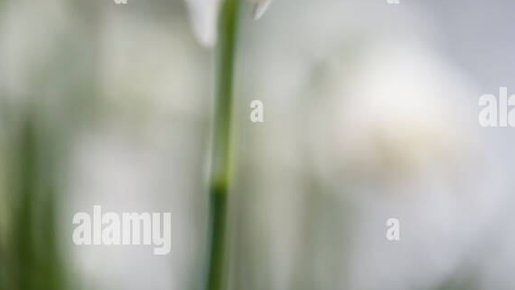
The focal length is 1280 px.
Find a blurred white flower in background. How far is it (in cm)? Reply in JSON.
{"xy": [391, 115], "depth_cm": 16.2}
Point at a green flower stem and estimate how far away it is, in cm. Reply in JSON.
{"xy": [222, 133], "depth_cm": 14.3}
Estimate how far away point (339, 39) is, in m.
0.173
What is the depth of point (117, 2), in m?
0.172
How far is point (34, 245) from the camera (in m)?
0.126
